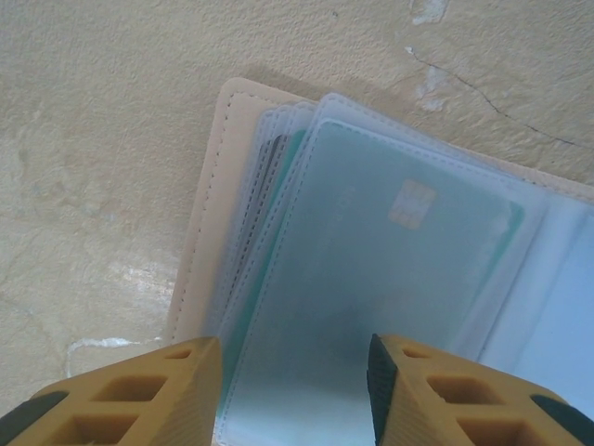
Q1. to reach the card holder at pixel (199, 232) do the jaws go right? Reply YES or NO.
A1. NO

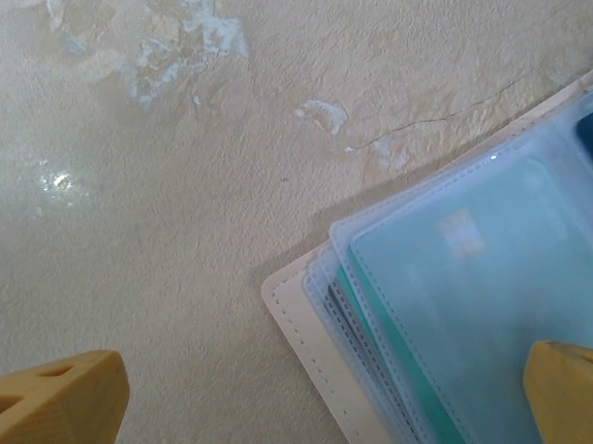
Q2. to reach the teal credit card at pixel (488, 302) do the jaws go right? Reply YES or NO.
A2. YES

